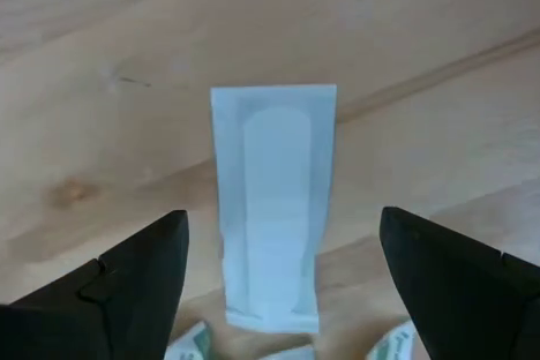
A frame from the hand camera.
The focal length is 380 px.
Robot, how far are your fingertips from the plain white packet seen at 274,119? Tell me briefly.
Measured from the fingertips, the plain white packet seen at 274,119 is 30 millimeters away.
